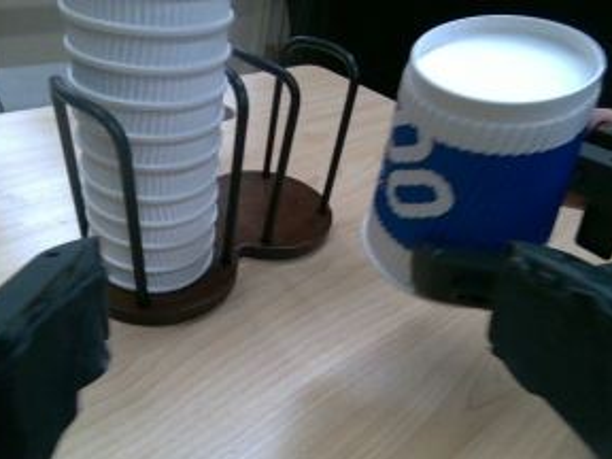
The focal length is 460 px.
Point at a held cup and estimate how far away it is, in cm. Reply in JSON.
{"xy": [487, 149], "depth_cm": 15.0}
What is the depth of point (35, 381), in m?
0.069
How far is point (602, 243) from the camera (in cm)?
21.7
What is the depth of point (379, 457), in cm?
22.6
